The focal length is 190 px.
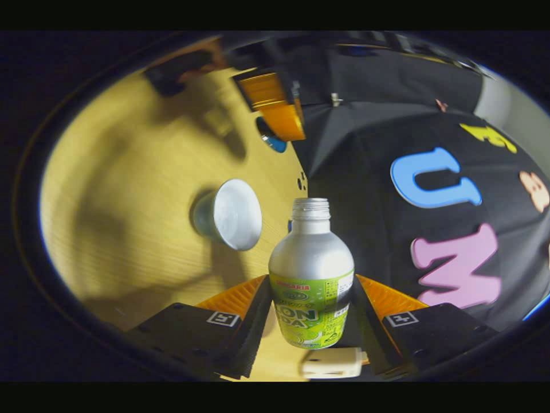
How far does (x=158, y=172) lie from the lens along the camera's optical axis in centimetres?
12.6

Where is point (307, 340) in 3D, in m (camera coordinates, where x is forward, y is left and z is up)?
(0.112, -0.020, -0.127)

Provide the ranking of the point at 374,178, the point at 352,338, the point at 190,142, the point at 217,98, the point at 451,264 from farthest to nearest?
the point at 374,178
the point at 352,338
the point at 451,264
the point at 217,98
the point at 190,142

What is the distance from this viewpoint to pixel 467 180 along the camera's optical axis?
0.34 m

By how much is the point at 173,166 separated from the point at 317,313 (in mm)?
175

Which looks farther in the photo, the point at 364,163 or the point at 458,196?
the point at 364,163

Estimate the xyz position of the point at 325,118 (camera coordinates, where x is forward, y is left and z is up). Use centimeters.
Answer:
(62.3, -18.2, 39.9)

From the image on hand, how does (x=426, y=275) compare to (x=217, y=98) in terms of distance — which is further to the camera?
(x=426, y=275)

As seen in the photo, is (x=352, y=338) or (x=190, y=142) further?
(x=352, y=338)

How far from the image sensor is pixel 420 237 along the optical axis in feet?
1.32

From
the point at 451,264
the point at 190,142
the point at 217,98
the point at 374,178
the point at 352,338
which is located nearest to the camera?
the point at 190,142

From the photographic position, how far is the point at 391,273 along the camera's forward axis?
423 millimetres

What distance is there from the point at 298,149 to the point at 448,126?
68.2 centimetres

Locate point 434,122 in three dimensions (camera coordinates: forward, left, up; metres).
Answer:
(0.455, -0.630, 0.418)

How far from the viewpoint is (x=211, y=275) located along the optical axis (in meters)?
0.16

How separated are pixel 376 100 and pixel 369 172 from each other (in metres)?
0.33

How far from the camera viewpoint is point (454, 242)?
321mm

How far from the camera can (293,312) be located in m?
0.11

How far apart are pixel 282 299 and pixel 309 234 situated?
0.06m

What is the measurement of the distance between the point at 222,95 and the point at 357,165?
586mm

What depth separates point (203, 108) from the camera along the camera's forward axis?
0.571ft

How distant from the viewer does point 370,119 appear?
0.57 meters

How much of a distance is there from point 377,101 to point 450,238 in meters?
0.61
